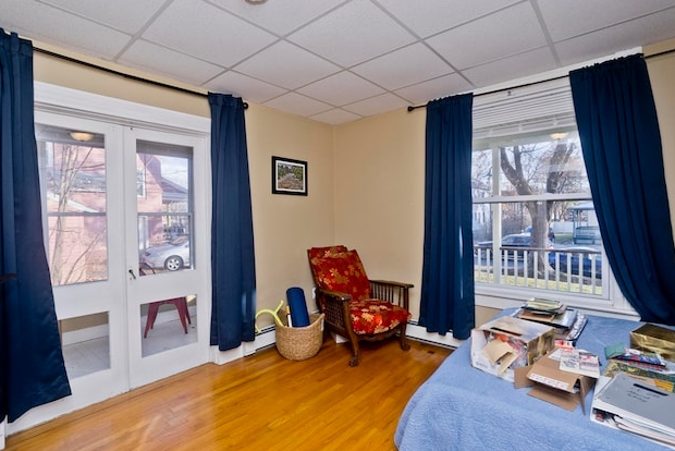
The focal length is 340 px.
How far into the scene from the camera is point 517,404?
49.8 inches

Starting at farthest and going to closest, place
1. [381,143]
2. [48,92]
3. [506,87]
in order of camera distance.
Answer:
1. [381,143]
2. [506,87]
3. [48,92]

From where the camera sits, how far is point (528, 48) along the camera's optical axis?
2.27m

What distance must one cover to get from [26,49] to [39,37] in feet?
0.40

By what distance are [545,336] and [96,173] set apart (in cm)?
298

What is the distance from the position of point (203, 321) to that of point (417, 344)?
2.04 metres

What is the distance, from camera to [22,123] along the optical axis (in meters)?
2.00

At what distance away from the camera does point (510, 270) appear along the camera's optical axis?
3718 millimetres

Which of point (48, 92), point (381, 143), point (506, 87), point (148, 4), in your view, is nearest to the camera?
point (148, 4)

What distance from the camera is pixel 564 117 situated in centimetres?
269

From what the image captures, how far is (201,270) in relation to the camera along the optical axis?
9.77 feet

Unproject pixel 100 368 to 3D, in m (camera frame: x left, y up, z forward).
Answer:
(1.72, -1.04, 2.46)

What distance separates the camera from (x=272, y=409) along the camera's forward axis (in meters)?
2.30

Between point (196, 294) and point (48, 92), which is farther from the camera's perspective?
point (196, 294)

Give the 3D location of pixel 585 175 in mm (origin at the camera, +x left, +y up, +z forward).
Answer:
(-1928, 385, 2648)

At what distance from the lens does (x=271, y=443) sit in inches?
76.8

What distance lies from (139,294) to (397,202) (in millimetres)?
2497

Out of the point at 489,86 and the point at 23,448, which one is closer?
the point at 23,448

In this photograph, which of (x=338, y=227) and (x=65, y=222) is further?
(x=338, y=227)

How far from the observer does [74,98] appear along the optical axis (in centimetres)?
221

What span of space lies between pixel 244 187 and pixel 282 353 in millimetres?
1558

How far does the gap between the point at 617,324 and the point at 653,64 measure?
1730 millimetres

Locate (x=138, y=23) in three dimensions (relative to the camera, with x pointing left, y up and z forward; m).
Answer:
(1.12, 1.14, 1.91)
